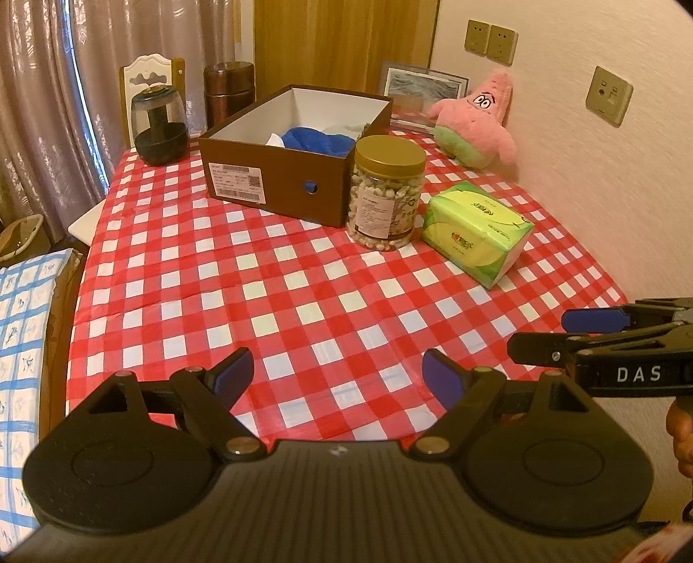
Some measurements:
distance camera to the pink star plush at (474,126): 57.2 centimetres.
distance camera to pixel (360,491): 4.7 centimetres.
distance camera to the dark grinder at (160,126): 55.1 centimetres.
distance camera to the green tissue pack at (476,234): 37.7 centimetres.
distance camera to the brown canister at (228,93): 54.8 centimetres.
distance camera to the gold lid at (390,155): 37.3 centimetres.
